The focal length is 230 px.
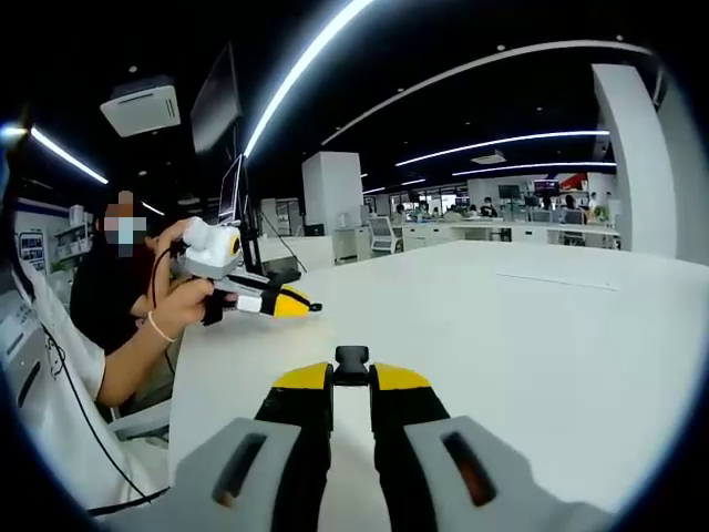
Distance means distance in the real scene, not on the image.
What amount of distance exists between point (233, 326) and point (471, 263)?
0.579m

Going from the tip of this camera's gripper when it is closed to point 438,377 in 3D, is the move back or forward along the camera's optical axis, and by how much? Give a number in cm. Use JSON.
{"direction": "forward", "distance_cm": 4.9}

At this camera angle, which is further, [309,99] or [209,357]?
[309,99]

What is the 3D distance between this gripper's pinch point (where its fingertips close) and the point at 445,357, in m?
0.115

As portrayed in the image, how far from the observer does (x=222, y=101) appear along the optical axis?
0.597 m

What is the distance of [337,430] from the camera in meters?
0.132

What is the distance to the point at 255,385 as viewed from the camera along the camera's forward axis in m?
0.185

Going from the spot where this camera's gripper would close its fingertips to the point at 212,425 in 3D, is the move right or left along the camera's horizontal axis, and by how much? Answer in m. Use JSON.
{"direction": "left", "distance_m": 0.123}

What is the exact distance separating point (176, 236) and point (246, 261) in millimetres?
707

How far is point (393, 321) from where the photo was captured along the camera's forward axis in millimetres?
302

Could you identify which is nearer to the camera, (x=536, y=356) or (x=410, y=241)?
(x=536, y=356)

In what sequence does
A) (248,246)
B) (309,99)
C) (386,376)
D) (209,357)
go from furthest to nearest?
(309,99) > (248,246) > (209,357) > (386,376)

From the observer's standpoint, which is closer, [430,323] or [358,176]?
[430,323]

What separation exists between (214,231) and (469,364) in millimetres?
340

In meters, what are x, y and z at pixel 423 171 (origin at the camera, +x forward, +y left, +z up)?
(5.164, -1.681, 2.266)

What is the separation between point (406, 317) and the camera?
31.0 cm

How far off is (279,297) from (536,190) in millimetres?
5452

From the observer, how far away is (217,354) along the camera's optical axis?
24.0cm

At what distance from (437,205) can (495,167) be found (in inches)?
78.82

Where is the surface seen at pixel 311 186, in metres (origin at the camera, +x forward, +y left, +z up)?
(5.298, 1.013, 1.862)

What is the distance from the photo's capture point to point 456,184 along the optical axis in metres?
5.105

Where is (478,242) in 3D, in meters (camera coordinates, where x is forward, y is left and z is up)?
(0.973, -0.574, 0.105)

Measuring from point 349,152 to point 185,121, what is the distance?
3921mm

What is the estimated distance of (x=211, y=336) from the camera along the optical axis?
11.43 inches

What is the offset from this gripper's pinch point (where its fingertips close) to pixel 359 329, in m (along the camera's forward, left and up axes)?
(0.163, 0.005, -0.028)

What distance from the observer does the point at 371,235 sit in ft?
12.537

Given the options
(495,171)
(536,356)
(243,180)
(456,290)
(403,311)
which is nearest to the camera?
(536,356)
